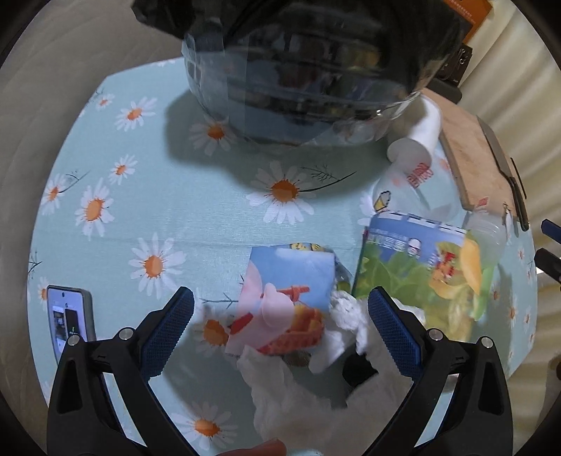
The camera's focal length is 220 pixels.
Query: Estimate the depth separation of the point at [163, 283] relative to the green snack bag at [420, 266]. No need to be exact.
Result: Looks like 0.03 m.
Query: How much is the distance from the point at [291, 342] to the green snack bag at [420, 266]? No need to be exact.
Result: Around 0.10 m, point to point.
Query: If I drew a straight line from the pink-and-blue wrapper at [284, 301] to the point at [448, 317], how long would it be? No need to be exact.
Result: I get 0.11 m.
